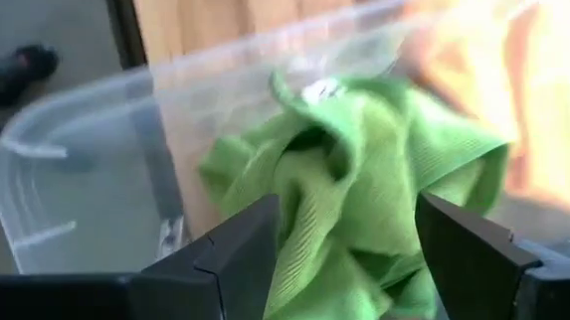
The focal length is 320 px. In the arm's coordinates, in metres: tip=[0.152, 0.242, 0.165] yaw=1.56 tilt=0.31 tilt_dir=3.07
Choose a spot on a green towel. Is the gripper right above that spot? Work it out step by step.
Green towel: at (357, 187)
Spot straight below the gripper: (344, 188)
Gap right in the picture: about 0.008 m
Gap up in the picture: about -0.002 m
Picture right, in the arm's axes = (cos(yaw), sin(yaw)) = (cos(1.56), sin(1.56)) = (0.011, 1.000)
Picture up, in the arm's axes = (-sin(yaw), cos(yaw)) = (-1.000, 0.011)
Move = gap right * picture right + gap up * picture up = 0.008 * (0.011, 1.000) + (-0.002) * (-1.000, 0.011) = (0.002, 0.008) m
Goal = tip + move = (0.152, 0.242) + (0.002, 0.008) = (0.154, 0.250) m
Distance to move = sqrt(0.002^2 + 0.008^2) = 0.008 m
Lined up (within 0.02 m)? 0.008 < 0.02, so yes
